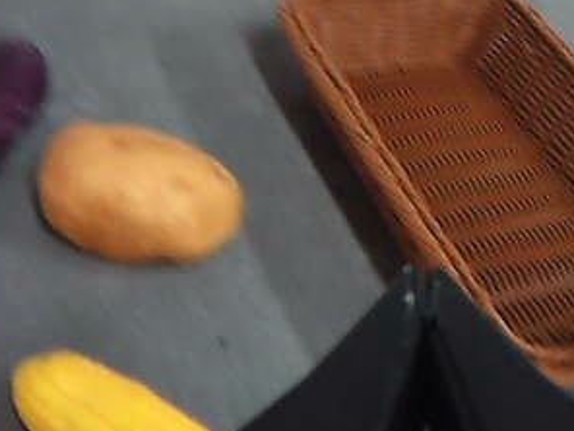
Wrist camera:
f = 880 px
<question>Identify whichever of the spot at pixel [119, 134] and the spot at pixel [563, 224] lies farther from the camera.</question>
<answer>That would be the spot at pixel [563, 224].</answer>
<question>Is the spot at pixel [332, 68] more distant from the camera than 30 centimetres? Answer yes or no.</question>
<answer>Yes</answer>
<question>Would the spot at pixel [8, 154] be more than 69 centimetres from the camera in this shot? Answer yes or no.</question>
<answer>No</answer>
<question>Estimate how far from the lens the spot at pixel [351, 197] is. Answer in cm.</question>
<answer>Close to 51.1 centimetres.</answer>
